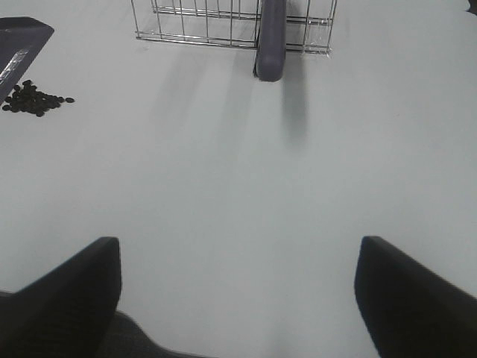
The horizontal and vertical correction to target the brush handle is 0.037 meters right and 0.058 meters up.
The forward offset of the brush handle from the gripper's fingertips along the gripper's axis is 0.289 meters.
